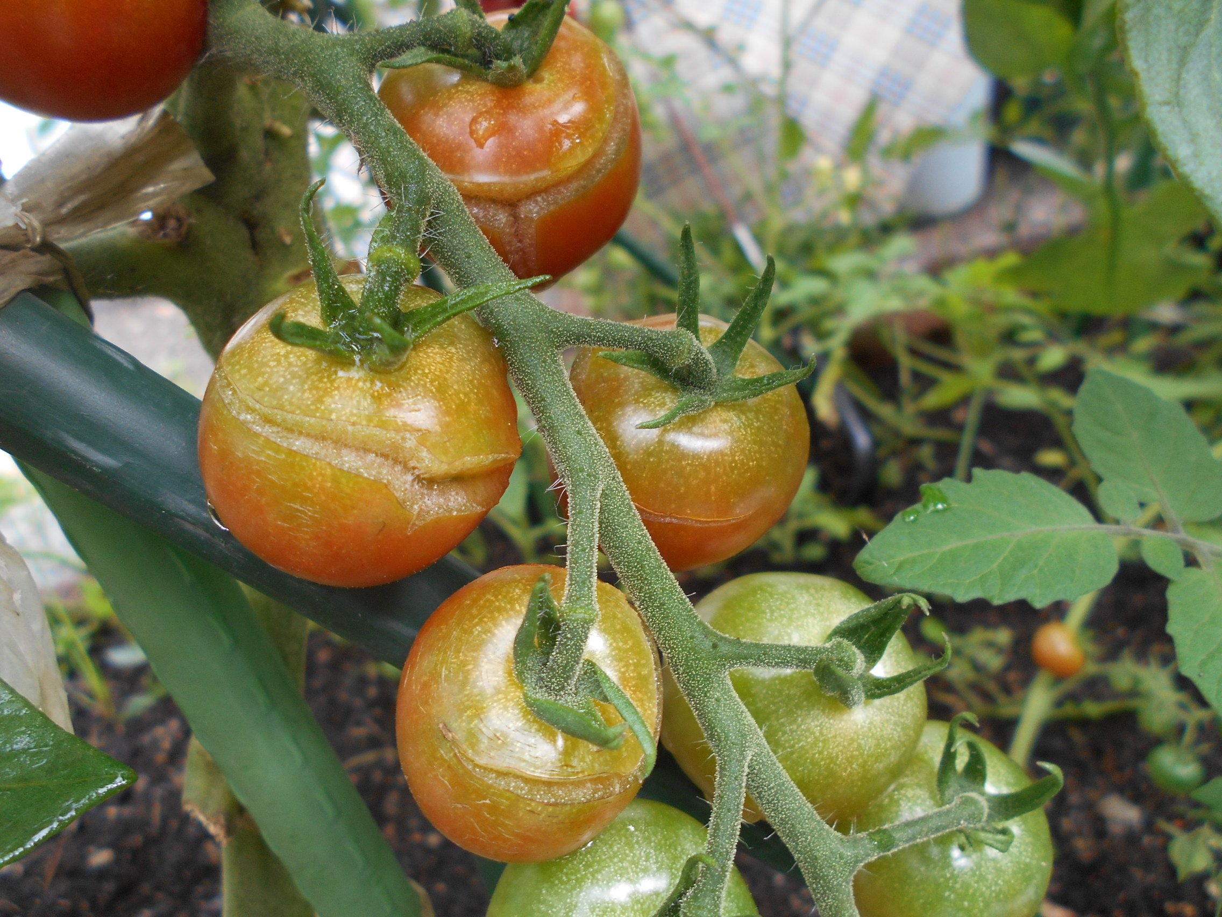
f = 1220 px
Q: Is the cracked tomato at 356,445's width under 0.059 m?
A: Yes.
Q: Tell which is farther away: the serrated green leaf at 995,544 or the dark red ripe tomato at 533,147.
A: The serrated green leaf.
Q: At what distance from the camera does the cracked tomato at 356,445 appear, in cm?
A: 10.6 cm.
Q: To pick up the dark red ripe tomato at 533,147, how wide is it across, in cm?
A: 2.8 cm.
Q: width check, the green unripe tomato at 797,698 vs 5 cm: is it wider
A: No.
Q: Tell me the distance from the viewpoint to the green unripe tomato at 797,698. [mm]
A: 131 mm.
